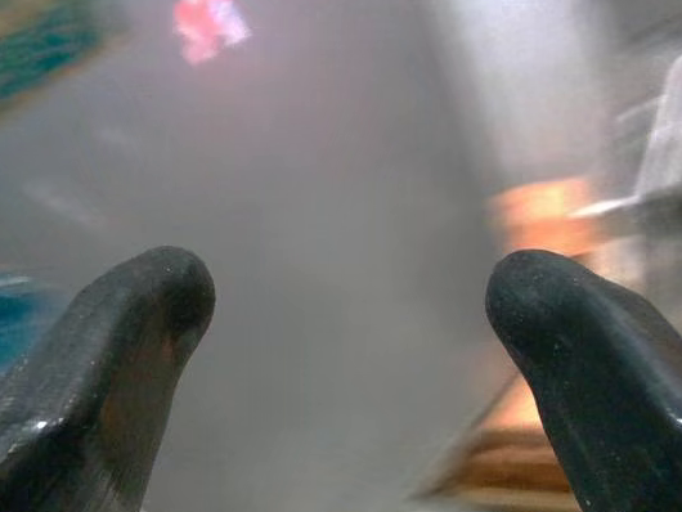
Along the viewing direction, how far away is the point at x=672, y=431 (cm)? Approx. 5.8 cm
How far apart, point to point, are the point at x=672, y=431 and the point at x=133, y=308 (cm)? Approx. 6.7 cm
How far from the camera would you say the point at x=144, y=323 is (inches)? Approx. 2.8 in
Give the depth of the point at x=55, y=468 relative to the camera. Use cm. Approx. 5.4 cm
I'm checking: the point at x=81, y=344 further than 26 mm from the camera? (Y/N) Y
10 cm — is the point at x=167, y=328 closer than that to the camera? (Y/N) Y
